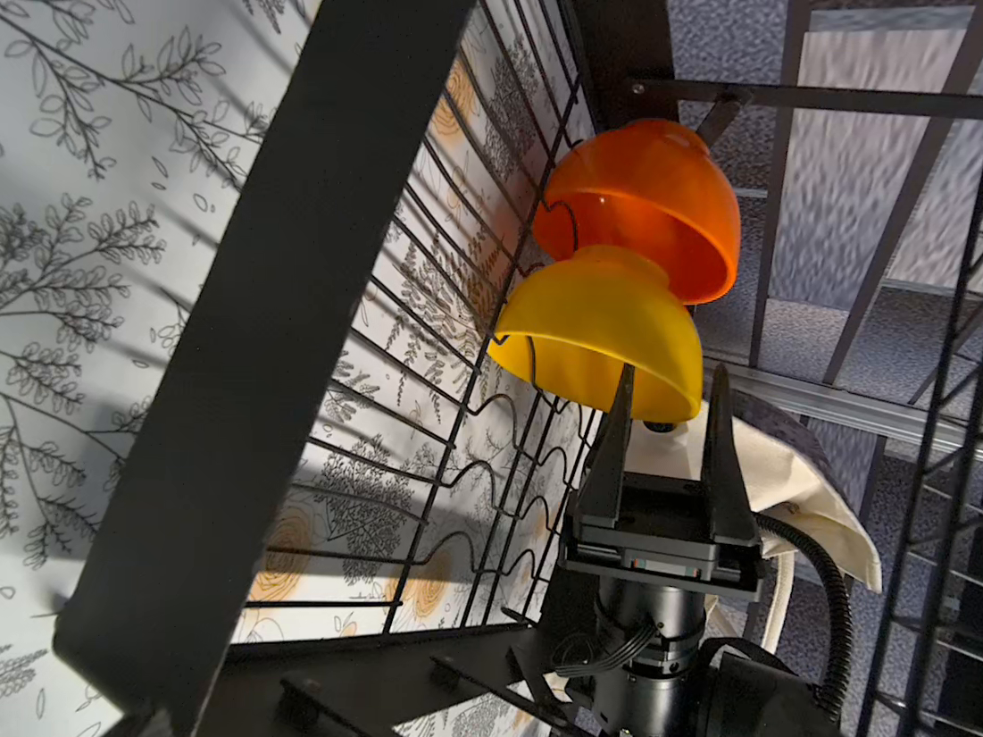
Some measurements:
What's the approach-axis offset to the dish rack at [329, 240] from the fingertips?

0.07 meters.

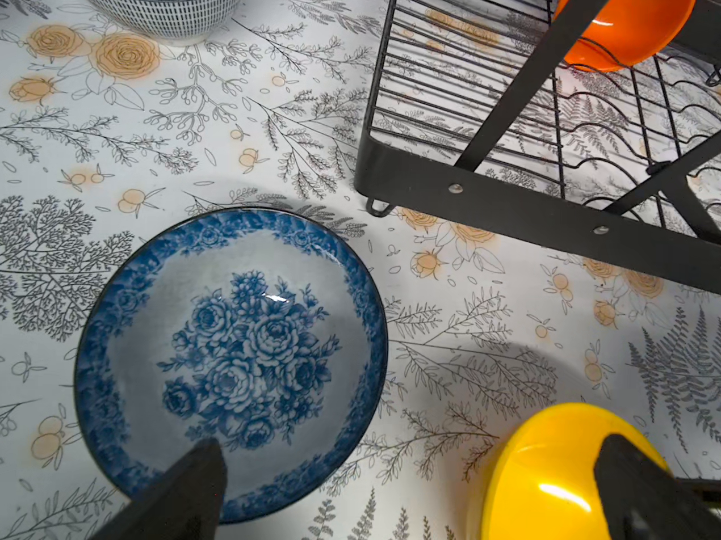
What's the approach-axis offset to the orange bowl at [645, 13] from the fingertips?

0.33 meters.

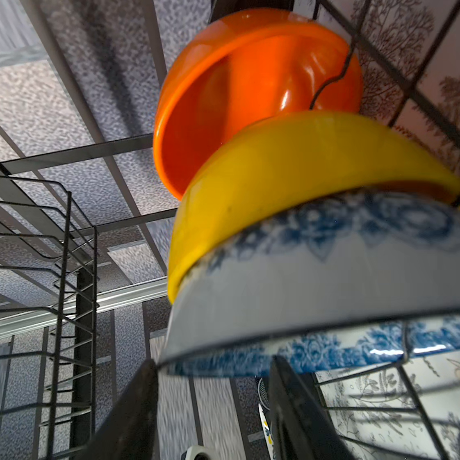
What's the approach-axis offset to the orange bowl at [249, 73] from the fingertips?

0.11 meters.

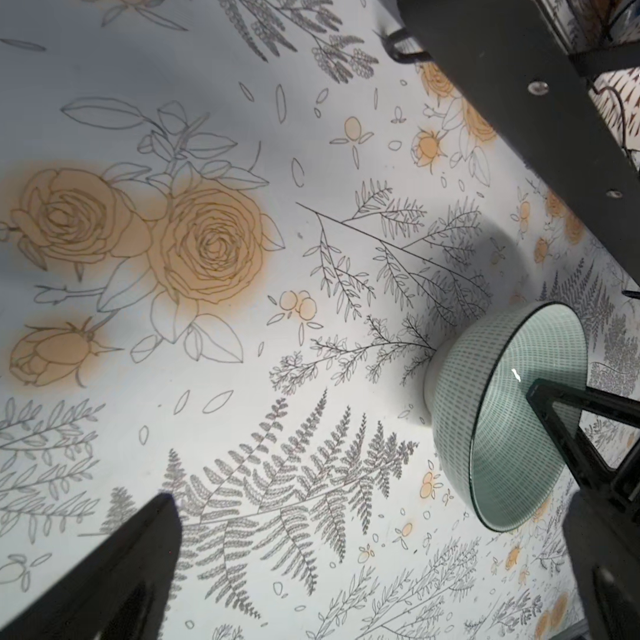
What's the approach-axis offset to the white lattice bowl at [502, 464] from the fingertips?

0.11 meters.

